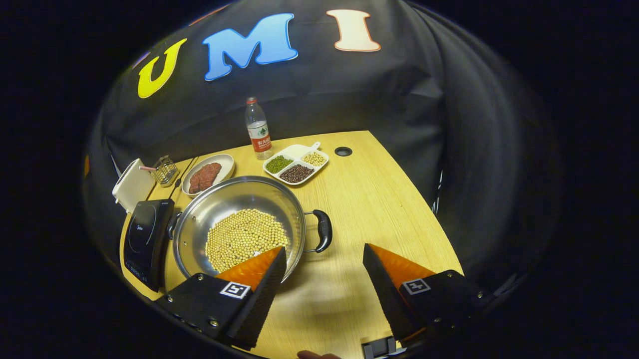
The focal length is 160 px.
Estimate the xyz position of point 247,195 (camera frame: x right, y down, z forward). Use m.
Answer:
(-0.162, 0.030, 0.331)

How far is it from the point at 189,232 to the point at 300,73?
0.598 meters

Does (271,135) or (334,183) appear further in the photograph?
(271,135)

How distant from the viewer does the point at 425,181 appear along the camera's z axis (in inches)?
23.84

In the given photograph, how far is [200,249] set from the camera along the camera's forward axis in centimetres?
23.7

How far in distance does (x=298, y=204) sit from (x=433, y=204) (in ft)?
2.495

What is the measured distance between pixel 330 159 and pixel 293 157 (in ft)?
0.354

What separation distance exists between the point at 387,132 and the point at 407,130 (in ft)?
0.273

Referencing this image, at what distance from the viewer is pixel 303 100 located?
484mm

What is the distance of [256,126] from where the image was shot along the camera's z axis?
0.409 metres

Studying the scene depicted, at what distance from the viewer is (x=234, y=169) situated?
0.472 meters

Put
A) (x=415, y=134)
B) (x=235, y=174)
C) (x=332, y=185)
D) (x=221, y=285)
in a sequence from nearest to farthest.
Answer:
1. (x=221, y=285)
2. (x=332, y=185)
3. (x=235, y=174)
4. (x=415, y=134)

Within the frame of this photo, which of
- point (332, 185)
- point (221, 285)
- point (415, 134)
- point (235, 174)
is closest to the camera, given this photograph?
point (221, 285)

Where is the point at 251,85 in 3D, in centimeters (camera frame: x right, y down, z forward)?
(-23.4, -38.1, 41.2)

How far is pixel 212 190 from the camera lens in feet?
1.008

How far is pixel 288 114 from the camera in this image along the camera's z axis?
20.39 inches

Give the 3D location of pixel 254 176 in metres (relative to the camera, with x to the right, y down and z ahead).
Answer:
(-0.142, -0.018, 0.325)

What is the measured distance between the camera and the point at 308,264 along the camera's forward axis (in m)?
0.234

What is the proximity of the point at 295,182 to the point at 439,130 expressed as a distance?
57.4cm

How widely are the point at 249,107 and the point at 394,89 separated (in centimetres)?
49.5

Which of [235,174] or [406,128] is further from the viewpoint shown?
[406,128]

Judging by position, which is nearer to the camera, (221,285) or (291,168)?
(221,285)

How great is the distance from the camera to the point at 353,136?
1.817 ft
